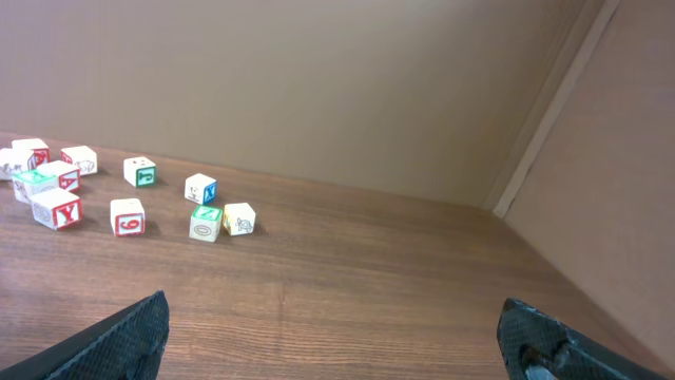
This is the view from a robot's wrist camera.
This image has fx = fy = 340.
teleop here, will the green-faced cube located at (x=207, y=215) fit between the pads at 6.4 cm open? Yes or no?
Yes.
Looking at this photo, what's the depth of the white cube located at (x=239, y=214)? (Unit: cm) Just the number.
42.8
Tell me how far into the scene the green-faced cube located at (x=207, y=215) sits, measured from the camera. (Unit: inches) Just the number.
15.9
